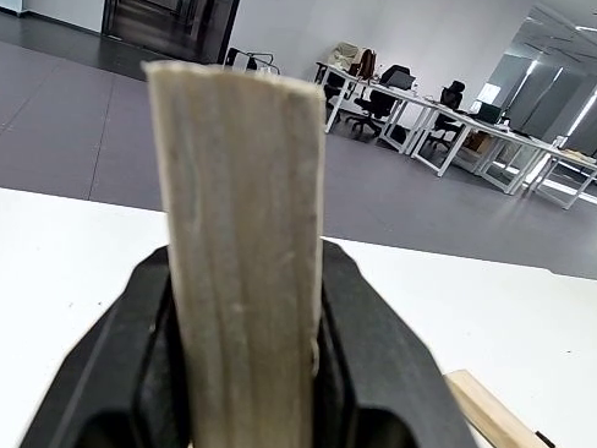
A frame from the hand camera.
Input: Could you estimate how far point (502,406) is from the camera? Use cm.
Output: about 36.3 cm
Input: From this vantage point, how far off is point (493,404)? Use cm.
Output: about 36.0 cm
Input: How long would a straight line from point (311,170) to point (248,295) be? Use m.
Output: about 0.023 m
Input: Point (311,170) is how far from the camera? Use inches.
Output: about 2.3 in
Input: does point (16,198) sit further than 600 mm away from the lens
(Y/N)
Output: N
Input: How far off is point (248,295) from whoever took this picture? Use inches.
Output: about 2.4 in
